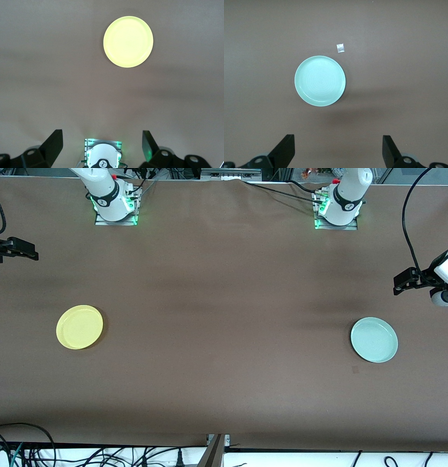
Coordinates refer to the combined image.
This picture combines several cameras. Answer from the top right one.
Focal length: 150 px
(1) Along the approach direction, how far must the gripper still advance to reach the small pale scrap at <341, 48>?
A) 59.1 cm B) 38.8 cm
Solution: B
